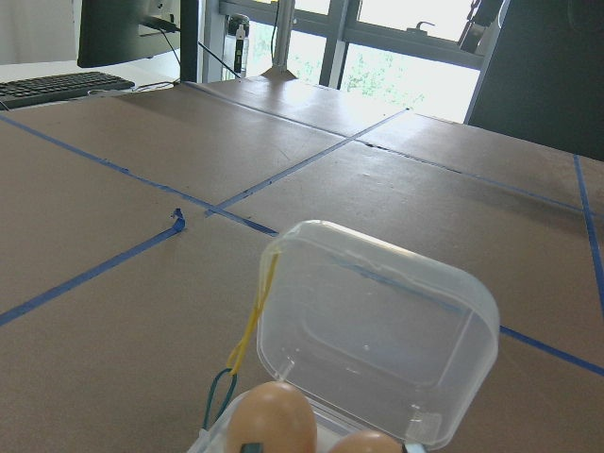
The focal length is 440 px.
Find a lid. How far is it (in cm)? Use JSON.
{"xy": [377, 331], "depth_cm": 22.1}
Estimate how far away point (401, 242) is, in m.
0.495
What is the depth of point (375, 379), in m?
0.244
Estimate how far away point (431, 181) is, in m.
0.686
